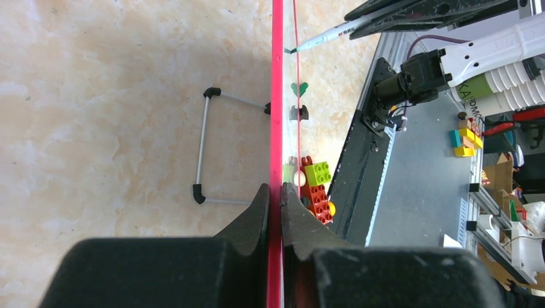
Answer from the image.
Say the depth of pixel (71,142). Roughly is fine.
=> About 28 cm
Quick one: depth of pixel (164,164)? Roughly is fine.
=> About 33 cm
Need the farther of pixel (443,154) and pixel (18,246) from the camera.
=> Pixel (443,154)
If I'm looking through this camera, how far away is pixel (493,102)? Roughly is fine.
=> About 82 cm
How far away does pixel (171,135) sit from the point where this was shot? Roughly is fine.
=> About 34 cm
Quick check: how far is pixel (493,102) from pixel (508,274)? Roughly is fine.
=> About 57 cm
From the camera, how far is pixel (508,274)? Roughly is fine.
=> About 90 cm
what's the real distance pixel (71,142) to pixel (443,154)
Roughly is fine.
=> About 84 cm
